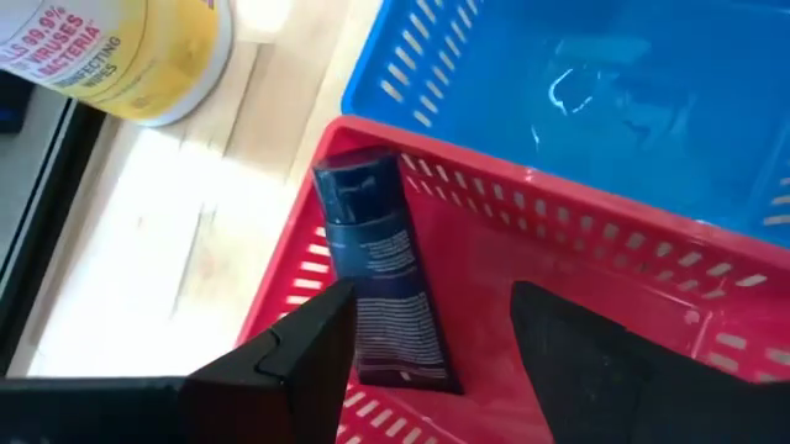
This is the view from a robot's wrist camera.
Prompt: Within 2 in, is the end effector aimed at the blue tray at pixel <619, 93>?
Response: no

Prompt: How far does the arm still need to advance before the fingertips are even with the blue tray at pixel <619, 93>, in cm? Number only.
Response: 8.7

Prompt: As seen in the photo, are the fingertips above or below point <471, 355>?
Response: above

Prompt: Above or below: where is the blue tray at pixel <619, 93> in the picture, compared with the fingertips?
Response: above

